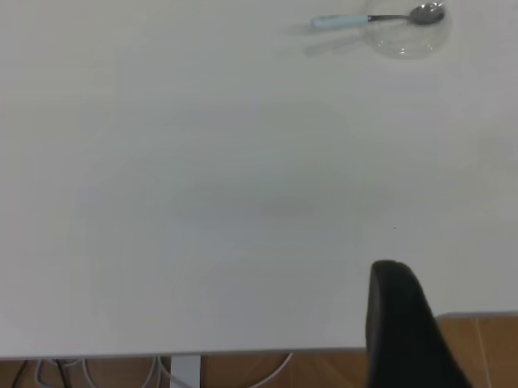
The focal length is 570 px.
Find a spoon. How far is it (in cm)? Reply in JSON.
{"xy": [428, 14], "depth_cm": 57.9}
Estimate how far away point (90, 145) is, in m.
0.52
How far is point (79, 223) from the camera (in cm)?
49.3
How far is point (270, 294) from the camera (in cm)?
46.1
